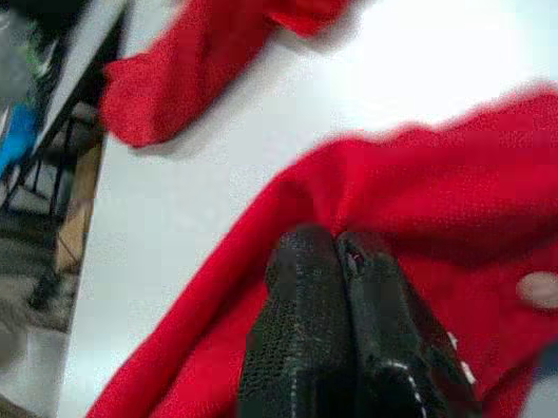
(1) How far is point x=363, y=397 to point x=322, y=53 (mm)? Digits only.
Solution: 269
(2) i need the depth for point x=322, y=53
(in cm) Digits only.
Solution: 29.2
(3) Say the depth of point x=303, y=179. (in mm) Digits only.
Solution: 108
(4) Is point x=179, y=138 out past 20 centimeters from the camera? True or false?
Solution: true
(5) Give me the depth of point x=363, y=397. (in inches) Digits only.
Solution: 2.3
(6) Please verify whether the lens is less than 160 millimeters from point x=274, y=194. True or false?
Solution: true
